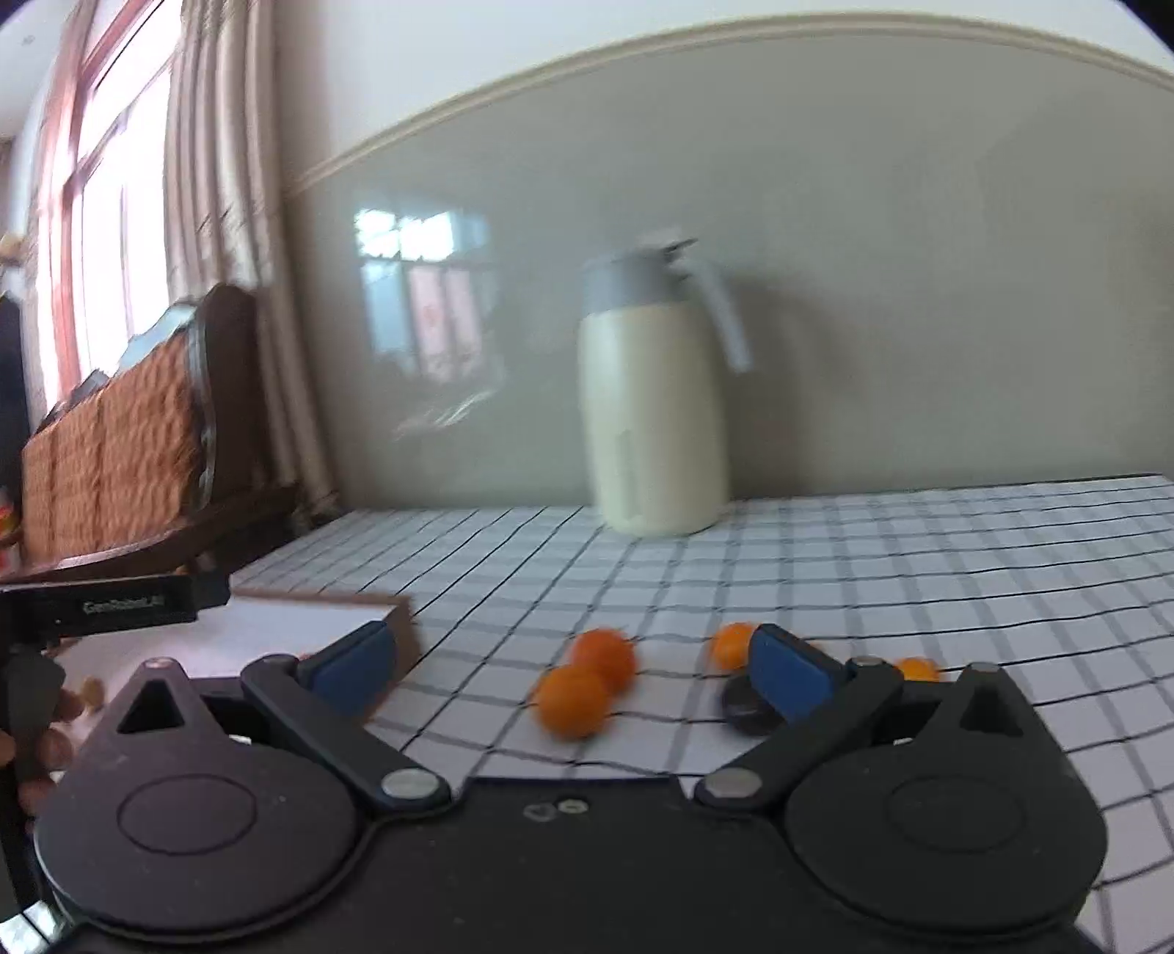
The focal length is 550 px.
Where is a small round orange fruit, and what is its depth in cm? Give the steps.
Position in the image: (572, 700)
Edge pixels: (535, 711), (608, 693)
Span in pixels = √((608 - 535)² + (711 - 693)²) = 75 px
True span ≈ 3.7 cm
Distance from the camera = focal length × true span / span in pixels = 550 × 3.7 / 75 = 27.1 cm
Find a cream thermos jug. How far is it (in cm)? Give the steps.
Position in the image: (654, 425)
Edge pixels: (659, 248), (670, 534)
Span in pixels = √((670 - 659)² + (534 - 248)²) = 286 px
True span ≈ 26.4 cm
Distance from the camera = focal length × true span / span in pixels = 550 × 26.4 / 286 = 50.8 cm
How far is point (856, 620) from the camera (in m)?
0.32
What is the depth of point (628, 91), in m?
0.51
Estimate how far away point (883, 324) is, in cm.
49.6
